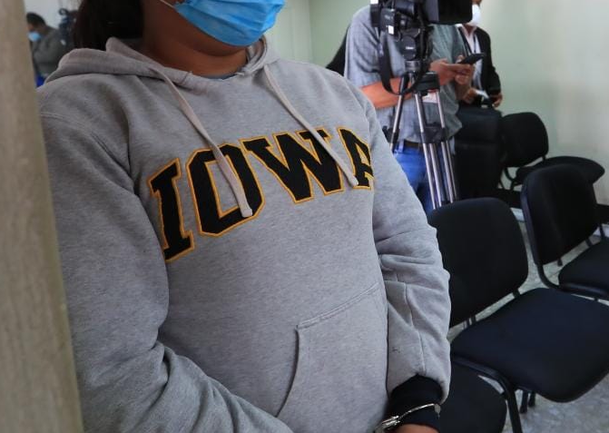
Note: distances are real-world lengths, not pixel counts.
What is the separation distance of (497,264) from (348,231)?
1.38m

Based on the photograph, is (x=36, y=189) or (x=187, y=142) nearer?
(x=36, y=189)

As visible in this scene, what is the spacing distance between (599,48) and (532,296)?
2.77m

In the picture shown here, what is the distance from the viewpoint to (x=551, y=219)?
2332 mm

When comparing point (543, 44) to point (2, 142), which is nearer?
point (2, 142)

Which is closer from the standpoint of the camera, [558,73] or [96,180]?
[96,180]

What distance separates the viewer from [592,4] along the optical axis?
4217 mm

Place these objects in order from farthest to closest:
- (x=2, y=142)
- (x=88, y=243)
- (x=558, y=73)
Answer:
1. (x=558, y=73)
2. (x=88, y=243)
3. (x=2, y=142)

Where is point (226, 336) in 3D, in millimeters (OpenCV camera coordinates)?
(-86, 137, 801)

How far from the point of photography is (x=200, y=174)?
79cm

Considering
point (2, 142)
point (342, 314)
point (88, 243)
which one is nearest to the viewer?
point (2, 142)

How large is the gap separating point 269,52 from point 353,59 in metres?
1.77

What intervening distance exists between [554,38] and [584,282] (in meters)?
2.80

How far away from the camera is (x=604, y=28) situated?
418 cm

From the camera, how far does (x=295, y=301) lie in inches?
32.3

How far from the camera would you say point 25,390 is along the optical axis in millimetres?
276

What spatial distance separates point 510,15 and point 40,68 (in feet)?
10.3

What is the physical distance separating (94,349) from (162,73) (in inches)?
13.1

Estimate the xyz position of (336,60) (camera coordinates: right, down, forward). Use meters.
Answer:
(0.16, -0.74, 3.16)

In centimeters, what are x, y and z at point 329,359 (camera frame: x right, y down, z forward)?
(3, 18, 86)

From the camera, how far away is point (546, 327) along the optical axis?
1986 mm

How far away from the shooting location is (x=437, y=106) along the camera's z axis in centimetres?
258

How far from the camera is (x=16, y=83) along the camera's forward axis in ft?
0.86
